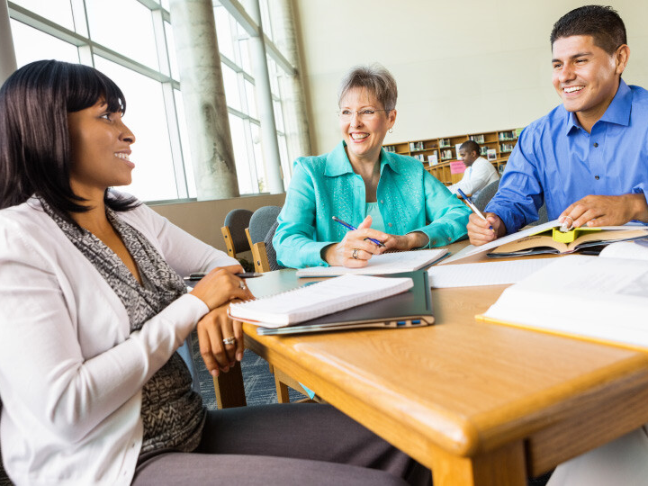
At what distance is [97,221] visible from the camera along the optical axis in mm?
1181

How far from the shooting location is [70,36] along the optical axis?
4.72 metres

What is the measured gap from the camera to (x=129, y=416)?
888 mm

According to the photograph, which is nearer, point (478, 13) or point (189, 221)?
point (189, 221)

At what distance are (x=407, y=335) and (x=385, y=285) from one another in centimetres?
20

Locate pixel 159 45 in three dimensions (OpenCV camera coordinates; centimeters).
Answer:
(-218, -262, 679)

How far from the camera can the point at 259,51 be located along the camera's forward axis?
33.8 feet

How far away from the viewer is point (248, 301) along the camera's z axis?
1.01m

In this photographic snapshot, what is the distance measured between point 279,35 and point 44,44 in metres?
9.42

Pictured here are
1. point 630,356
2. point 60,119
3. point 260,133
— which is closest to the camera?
point 630,356

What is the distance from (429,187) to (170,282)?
46.4 inches

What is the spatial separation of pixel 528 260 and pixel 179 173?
6.12m

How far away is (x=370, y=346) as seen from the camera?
648mm

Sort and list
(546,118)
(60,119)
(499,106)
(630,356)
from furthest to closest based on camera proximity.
(499,106)
(546,118)
(60,119)
(630,356)

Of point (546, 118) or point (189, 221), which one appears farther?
point (189, 221)

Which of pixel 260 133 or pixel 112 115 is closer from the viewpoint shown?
pixel 112 115

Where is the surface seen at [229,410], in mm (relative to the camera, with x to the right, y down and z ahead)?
(-215, 380, 1162)

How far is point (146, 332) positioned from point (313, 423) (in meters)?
0.41

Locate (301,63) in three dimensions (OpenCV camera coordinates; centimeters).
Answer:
(-58, -475, 1357)

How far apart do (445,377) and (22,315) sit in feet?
2.15

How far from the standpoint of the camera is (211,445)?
3.43 feet

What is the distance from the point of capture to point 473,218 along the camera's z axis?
65.8 inches

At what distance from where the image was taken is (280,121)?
41.9 feet
